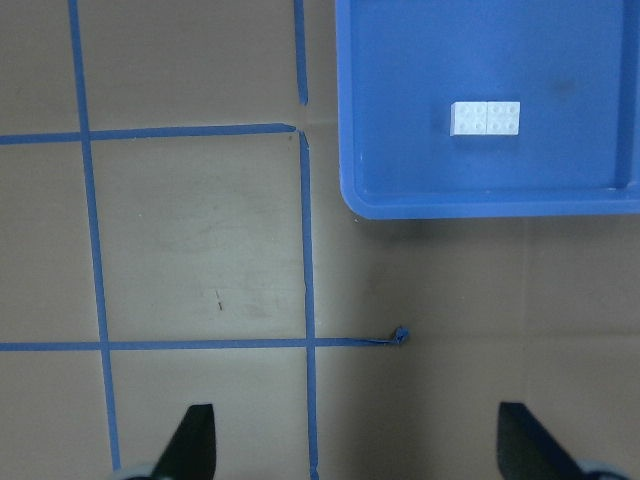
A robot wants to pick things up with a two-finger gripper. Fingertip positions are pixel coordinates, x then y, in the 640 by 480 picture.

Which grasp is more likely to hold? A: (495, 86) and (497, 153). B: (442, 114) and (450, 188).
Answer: A

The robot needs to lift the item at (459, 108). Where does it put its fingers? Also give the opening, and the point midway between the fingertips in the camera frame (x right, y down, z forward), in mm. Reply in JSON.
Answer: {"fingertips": [[481, 145], [484, 94]], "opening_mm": 54, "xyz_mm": [170, -128, 496]}

